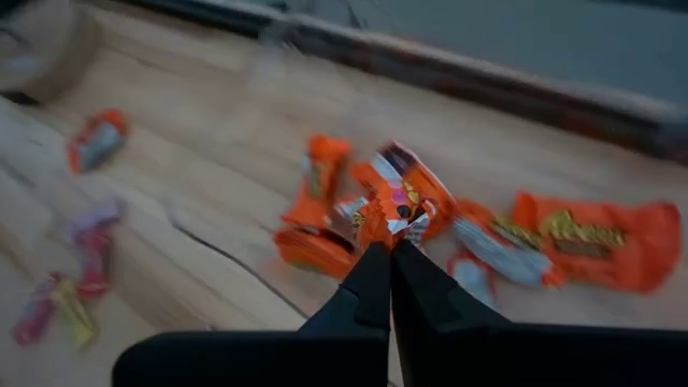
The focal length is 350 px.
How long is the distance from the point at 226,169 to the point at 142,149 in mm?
107

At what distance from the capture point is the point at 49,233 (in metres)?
0.349

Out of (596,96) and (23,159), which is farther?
(23,159)

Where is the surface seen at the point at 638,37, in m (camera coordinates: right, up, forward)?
(0.211, 0.114, 0.251)

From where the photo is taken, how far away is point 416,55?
28.2 cm

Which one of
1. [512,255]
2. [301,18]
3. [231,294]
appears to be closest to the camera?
[512,255]

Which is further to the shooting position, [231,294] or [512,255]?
[231,294]

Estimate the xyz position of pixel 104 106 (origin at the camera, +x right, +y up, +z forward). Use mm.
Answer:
(-273, 99, 391)

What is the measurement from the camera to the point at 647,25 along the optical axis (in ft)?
0.827

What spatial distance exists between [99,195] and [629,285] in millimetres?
435

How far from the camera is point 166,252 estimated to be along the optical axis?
0.304 metres

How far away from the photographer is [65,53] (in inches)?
15.70

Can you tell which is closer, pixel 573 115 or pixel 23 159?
pixel 573 115

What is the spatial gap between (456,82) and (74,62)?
0.434 m

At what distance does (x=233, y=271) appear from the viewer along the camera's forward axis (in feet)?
0.921

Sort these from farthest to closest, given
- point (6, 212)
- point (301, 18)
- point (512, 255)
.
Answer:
point (6, 212) → point (301, 18) → point (512, 255)

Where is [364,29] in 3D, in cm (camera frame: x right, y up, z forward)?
(1.7, 14.9, 31.5)

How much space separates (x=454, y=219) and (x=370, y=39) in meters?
0.177

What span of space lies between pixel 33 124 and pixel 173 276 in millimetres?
302

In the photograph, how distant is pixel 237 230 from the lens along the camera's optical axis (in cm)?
29.2

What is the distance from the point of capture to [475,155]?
25.8 centimetres

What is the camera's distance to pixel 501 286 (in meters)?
0.223

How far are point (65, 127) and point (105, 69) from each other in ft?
0.271
